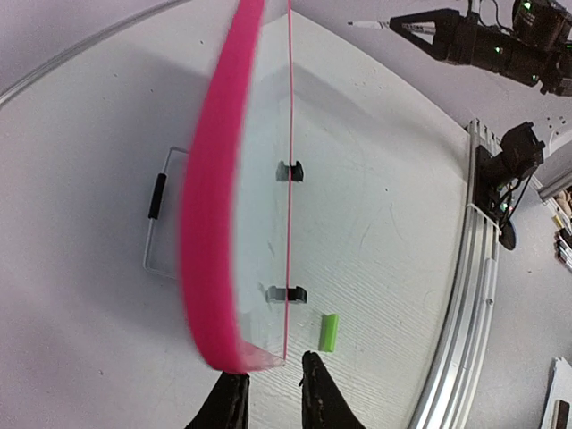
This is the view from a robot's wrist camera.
Question: what's the real distance the surface at <108, 104> to the surface at <297, 86>
Answer in centimetres.
Answer: 30.1cm

Question: Please report the distance between the lens and the surface at <108, 104>. Answer in centimetres.
Answer: 35.9cm

Question: I wonder if the surface at <297, 86> is further away from the camera than the surface at <85, 256>. Answer yes or no.
Answer: Yes

Question: Looking at this photo, is the surface at <96, 259> or the surface at <75, 114> farther from where the picture was taken?
Answer: The surface at <75, 114>

